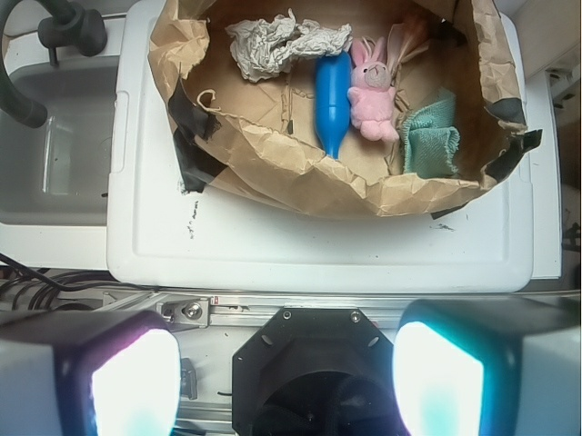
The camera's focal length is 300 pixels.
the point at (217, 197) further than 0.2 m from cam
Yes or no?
yes
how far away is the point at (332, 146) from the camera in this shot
27.3 cm
